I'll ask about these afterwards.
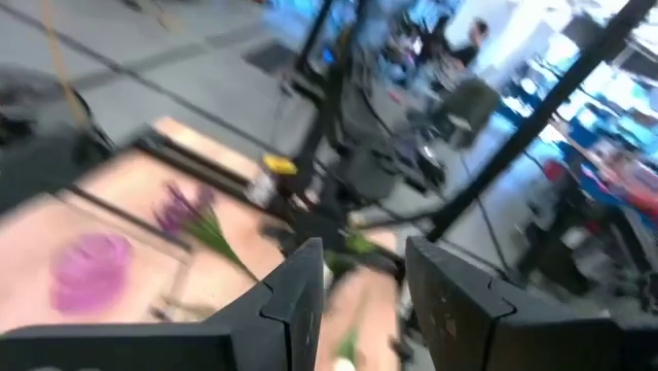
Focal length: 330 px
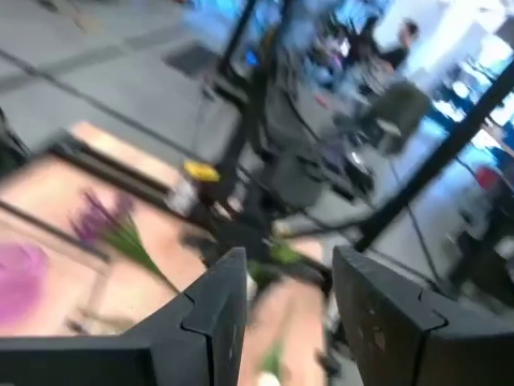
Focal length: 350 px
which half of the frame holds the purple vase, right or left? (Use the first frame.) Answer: Left.
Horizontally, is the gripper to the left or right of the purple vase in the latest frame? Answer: Right.
